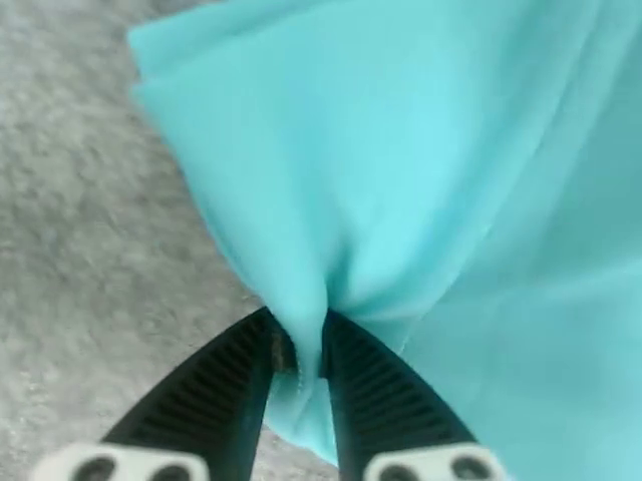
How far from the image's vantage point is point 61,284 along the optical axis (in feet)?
0.395

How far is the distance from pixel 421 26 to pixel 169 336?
0.332ft

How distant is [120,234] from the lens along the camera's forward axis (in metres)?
0.111

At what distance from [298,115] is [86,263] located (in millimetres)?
69

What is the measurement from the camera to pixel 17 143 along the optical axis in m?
0.099

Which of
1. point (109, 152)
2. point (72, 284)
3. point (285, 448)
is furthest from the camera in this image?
point (285, 448)

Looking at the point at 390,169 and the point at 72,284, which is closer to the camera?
the point at 390,169

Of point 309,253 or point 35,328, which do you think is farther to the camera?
point 35,328

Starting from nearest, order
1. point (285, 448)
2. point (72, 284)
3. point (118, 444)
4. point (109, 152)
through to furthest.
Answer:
point (118, 444) < point (109, 152) < point (72, 284) < point (285, 448)

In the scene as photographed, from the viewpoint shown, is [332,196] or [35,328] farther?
[35,328]

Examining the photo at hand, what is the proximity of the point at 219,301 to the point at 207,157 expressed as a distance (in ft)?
0.136

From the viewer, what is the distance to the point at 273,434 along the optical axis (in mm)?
144

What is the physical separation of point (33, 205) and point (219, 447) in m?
0.073

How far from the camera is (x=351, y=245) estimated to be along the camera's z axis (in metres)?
0.108

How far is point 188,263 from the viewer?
4.48 inches

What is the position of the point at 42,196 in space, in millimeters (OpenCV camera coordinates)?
(-68, -10, 106)

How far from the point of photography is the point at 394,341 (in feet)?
0.418

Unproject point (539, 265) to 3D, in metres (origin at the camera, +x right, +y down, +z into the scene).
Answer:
(0.051, 0.006, 0.111)

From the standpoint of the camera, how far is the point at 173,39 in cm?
8.4

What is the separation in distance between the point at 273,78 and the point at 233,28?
11 millimetres

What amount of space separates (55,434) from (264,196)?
127mm

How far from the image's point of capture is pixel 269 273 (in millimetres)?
110

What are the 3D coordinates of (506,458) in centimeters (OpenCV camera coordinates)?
(5.5, 6.8, 14.3)
